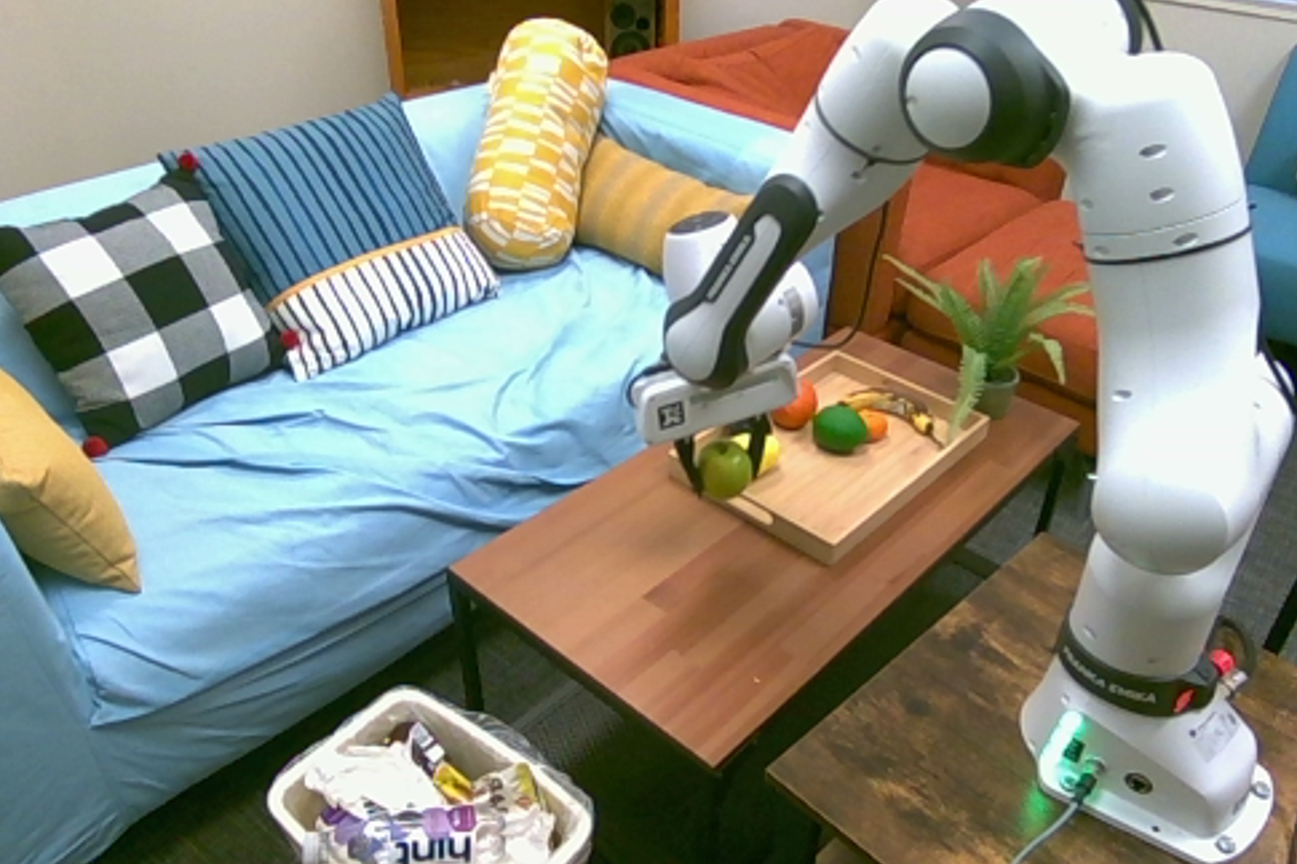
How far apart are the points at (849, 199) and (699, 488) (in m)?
0.478
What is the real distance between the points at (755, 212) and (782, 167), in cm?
4.5
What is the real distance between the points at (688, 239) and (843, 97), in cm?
27.3
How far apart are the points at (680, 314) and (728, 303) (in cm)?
6.3
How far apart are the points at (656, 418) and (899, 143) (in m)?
0.453
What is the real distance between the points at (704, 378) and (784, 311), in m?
0.109
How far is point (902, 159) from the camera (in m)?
0.893
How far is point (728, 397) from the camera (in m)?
1.239
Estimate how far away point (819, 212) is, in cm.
91.9
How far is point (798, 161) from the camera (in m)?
0.921
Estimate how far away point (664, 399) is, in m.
1.211
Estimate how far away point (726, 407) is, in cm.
124.5
